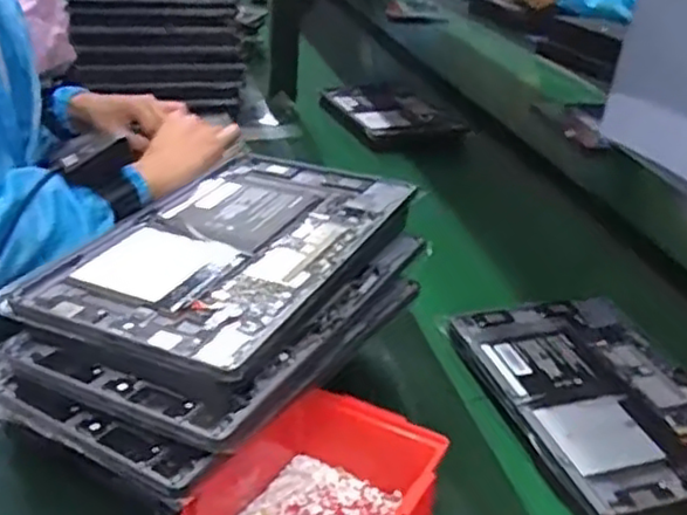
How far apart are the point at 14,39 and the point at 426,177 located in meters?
0.580

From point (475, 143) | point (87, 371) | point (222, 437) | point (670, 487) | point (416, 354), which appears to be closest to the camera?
point (222, 437)

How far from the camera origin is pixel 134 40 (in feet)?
3.936

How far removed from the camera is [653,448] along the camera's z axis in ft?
1.876

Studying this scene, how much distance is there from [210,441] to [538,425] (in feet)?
0.933

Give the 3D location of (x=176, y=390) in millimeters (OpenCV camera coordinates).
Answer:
(-93, 73, 432)

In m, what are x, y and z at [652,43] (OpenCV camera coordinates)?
(0.352, -0.243, 0.879)

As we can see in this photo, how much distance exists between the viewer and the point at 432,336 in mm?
691

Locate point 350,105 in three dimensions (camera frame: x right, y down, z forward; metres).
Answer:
(0.012, -0.247, 1.265)

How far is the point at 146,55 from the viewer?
3.972ft

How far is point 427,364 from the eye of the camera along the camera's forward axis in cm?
66.5

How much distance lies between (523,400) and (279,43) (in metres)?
0.806

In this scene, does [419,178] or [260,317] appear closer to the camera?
[260,317]

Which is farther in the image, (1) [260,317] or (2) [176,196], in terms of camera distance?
(2) [176,196]

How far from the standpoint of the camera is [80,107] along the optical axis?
995 mm

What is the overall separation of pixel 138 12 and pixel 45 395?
0.860m

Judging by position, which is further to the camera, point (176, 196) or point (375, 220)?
point (176, 196)

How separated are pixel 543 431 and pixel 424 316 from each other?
169 mm

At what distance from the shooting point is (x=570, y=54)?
5.730 ft

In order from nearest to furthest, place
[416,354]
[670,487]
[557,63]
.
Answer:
[670,487], [416,354], [557,63]

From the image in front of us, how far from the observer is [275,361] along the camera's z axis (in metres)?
0.458

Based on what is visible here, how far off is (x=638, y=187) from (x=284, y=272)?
37.06 inches

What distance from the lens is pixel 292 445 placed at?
21.97 inches
